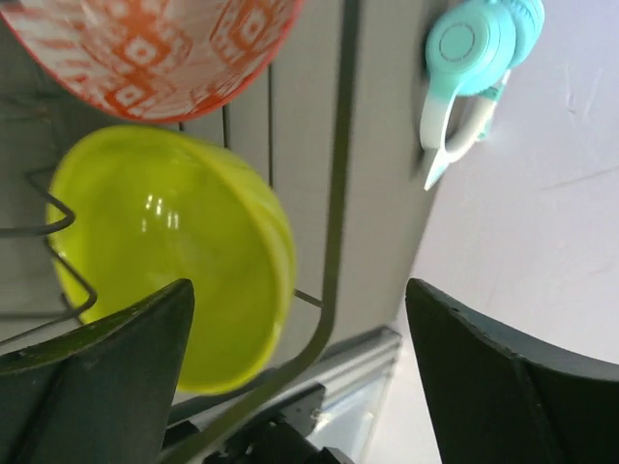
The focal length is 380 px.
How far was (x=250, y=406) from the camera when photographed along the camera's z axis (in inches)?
14.47

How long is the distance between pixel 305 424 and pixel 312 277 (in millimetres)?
188

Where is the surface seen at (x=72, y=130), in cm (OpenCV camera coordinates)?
(-11.4, -5.1, 18.1)

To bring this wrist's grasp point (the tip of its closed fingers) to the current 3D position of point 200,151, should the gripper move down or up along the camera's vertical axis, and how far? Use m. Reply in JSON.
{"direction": "up", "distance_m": 0.049}

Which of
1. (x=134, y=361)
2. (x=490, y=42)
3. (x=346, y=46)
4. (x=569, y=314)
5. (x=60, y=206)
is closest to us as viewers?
(x=134, y=361)

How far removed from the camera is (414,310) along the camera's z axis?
0.448 feet

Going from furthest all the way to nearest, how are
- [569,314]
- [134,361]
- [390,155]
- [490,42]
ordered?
[569,314] → [390,155] → [490,42] → [134,361]

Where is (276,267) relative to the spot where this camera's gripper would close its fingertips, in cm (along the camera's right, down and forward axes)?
(-0.8, -0.9, -1.2)

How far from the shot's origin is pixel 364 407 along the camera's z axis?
604 mm

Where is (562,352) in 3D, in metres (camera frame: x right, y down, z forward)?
(0.054, 0.025, 0.080)

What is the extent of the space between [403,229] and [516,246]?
16.5cm

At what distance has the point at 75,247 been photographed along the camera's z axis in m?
0.166

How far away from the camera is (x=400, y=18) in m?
0.343

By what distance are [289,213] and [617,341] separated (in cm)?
43.4

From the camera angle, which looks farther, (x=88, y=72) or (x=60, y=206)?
(x=60, y=206)

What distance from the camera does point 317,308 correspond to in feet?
1.315

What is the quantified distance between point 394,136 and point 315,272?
16.5 cm

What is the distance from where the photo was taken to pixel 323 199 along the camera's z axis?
13.63 inches

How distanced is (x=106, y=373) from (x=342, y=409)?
517mm

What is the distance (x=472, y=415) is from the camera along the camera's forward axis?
0.090 meters

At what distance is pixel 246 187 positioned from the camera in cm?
13.0

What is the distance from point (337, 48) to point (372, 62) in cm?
5.3

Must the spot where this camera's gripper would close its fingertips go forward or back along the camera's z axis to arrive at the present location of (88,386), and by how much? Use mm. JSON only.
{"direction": "back", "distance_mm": 72}

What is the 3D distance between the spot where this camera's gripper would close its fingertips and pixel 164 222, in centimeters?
7.4

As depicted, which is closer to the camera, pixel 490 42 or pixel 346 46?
pixel 346 46

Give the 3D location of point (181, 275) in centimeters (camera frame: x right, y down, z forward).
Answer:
(-6.1, 1.9, 18.0)

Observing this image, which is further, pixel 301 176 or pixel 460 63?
pixel 460 63
